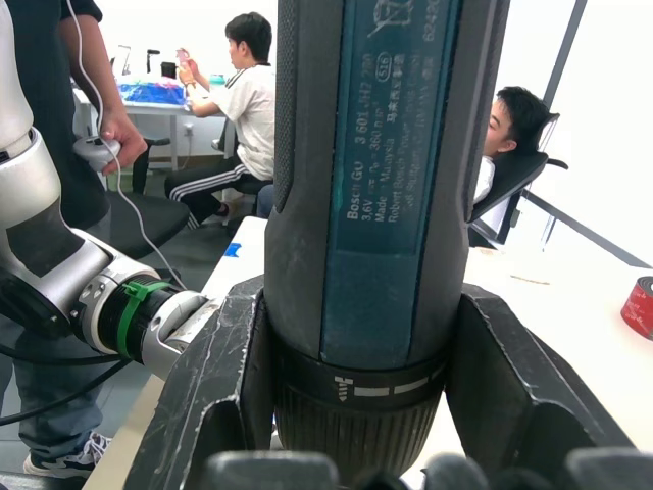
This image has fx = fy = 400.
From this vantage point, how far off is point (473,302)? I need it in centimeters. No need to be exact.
Approximately 7 cm.
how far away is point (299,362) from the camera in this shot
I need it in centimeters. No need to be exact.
Roughly 7 cm from the viewpoint.
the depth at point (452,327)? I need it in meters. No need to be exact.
Roughly 0.08 m.
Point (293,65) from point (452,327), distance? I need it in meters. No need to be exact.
Best guess: 0.05 m.
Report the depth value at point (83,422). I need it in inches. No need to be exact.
About 35 in from the camera.
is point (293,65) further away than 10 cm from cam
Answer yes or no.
no
